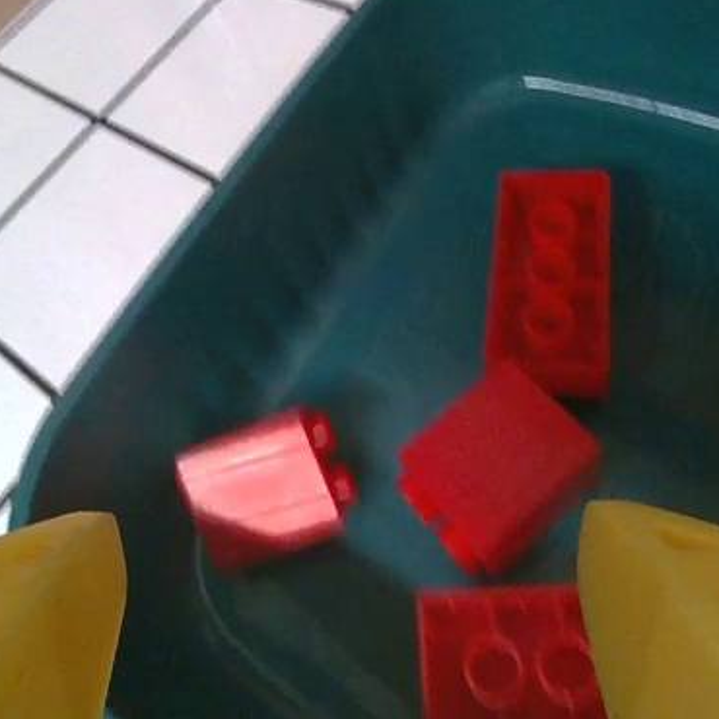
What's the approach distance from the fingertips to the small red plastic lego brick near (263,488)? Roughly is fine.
0.09 m
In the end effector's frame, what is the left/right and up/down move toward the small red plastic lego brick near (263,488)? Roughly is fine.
0.02 m left and 0.08 m down
